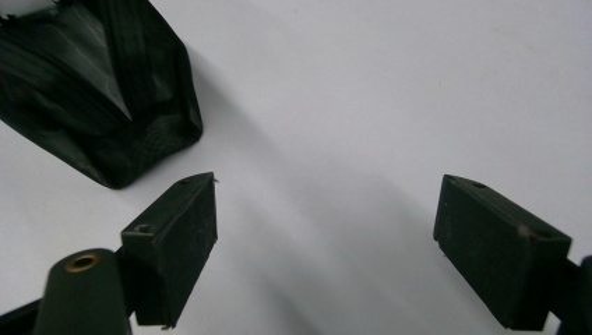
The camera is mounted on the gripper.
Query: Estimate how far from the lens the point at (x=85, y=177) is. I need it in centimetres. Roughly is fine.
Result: 16 centimetres.
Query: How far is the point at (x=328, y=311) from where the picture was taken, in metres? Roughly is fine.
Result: 0.12 metres.
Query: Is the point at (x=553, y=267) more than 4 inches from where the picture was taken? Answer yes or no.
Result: No.
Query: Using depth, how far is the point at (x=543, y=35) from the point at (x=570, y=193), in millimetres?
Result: 130 millimetres.
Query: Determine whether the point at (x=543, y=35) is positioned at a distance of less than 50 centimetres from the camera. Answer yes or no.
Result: Yes.
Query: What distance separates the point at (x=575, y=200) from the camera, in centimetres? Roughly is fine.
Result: 15 centimetres.
